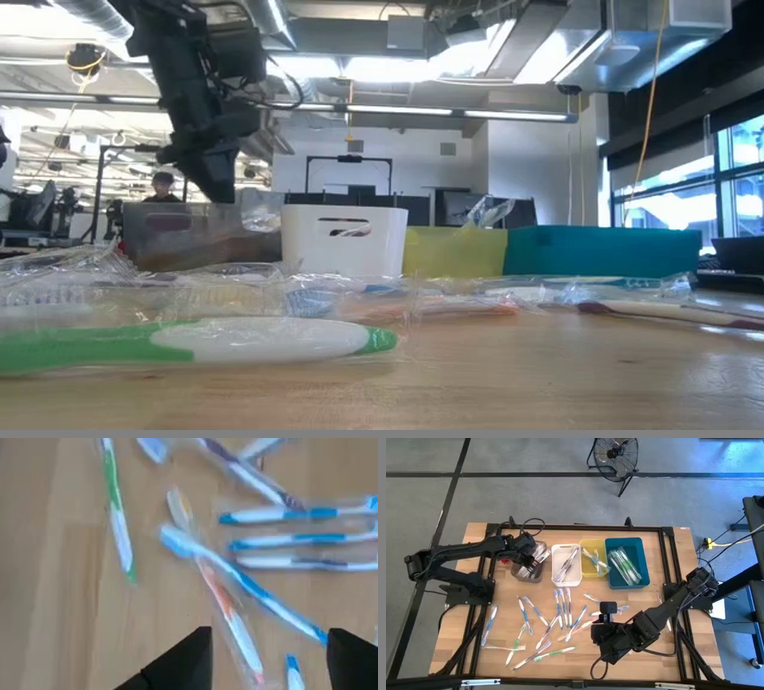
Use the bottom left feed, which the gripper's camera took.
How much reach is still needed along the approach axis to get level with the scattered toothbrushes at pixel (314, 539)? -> The scattered toothbrushes at pixel (314, 539) is 9.5 inches ahead.
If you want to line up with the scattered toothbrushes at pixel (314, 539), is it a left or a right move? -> From what I can see, right.
